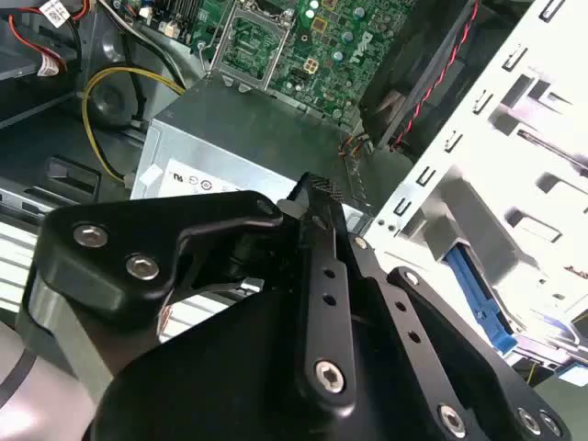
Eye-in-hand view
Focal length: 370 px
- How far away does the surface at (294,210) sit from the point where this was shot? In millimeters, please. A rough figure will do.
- Approx. 129 millimeters
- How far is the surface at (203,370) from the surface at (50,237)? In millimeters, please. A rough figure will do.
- Approx. 38 millimeters
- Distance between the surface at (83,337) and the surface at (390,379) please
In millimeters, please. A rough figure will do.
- Approx. 61 millimeters
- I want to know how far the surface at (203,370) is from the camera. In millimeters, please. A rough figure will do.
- Approx. 63 millimeters
